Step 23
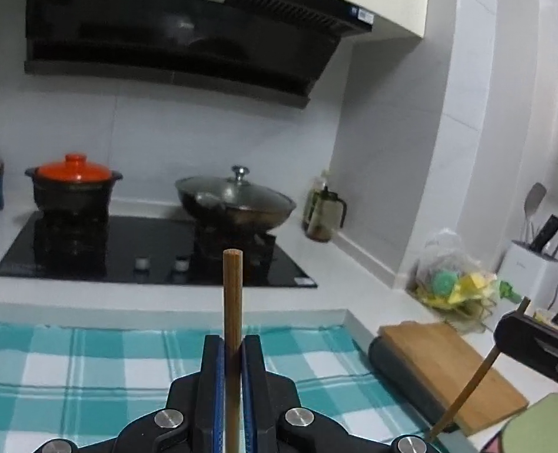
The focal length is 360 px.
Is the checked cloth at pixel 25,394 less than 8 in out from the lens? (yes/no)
no
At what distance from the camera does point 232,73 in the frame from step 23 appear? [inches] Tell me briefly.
I'd estimate 39.4 in.
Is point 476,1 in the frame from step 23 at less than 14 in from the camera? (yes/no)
no
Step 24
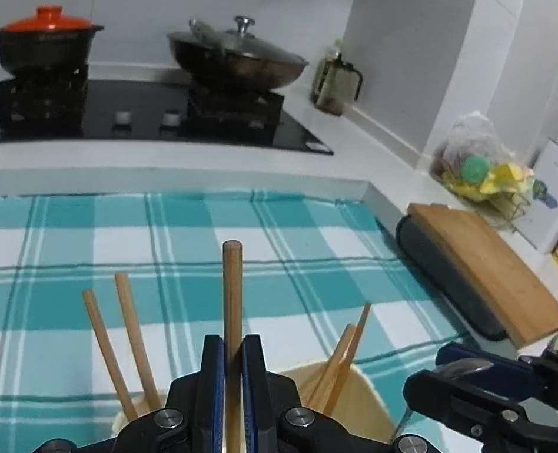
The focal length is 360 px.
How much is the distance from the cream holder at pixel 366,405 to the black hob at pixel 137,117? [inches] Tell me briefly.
About 25.0 in, straight-line.
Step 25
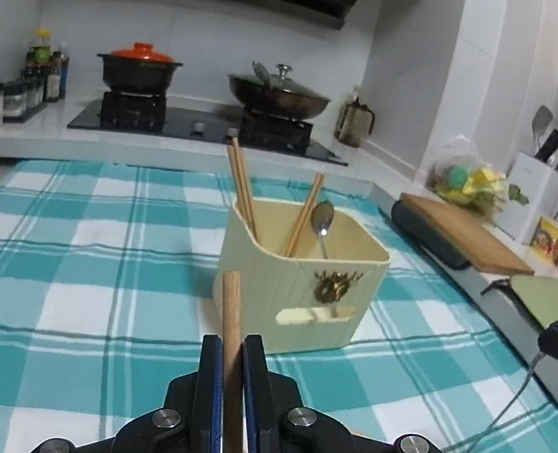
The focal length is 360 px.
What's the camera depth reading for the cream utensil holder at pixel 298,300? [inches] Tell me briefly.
It's roughly 13.4 in from the lens.
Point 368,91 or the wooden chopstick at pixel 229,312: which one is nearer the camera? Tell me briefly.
The wooden chopstick at pixel 229,312 is closer to the camera.
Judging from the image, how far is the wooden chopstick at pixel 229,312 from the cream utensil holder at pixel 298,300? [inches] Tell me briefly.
That's roughly 8.5 in.
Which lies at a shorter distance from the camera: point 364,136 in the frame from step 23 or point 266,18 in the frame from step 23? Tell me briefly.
The nearer one is point 266,18 in the frame from step 23.
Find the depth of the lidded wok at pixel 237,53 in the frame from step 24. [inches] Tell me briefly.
About 24.5 in from the camera.
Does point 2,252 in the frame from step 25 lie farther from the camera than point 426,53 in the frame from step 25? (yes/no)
no
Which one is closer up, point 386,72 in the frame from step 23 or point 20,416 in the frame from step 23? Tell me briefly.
Point 20,416 in the frame from step 23 is nearer the lens.
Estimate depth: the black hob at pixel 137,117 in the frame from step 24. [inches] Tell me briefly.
Its depth is about 25.3 in.
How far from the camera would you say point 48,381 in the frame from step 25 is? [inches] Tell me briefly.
9.8 in, roughly.
